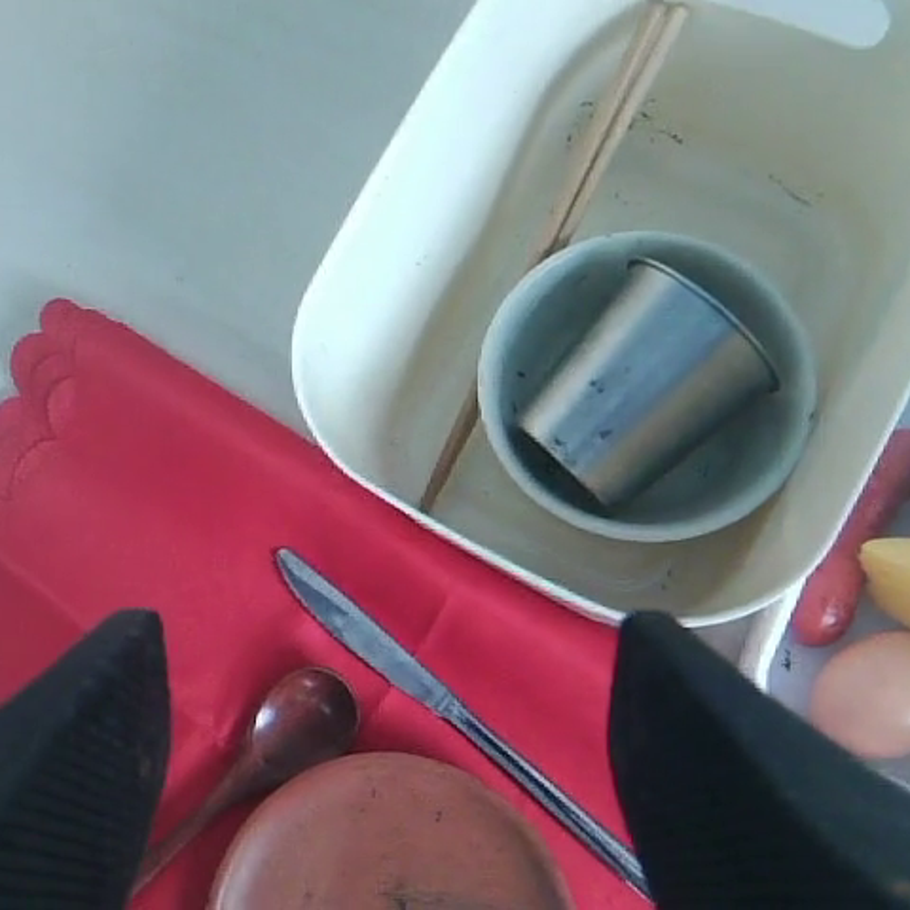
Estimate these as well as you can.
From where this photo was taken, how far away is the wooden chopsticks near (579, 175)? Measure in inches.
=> 17.8 inches
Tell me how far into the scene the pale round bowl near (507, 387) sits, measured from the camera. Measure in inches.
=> 15.4 inches
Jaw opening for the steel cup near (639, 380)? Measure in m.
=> 0.058 metres
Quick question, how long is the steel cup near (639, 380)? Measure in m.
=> 0.082 metres
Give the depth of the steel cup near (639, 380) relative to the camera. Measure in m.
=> 0.348 metres
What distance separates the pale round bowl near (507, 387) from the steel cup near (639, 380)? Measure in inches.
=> 2.4 inches
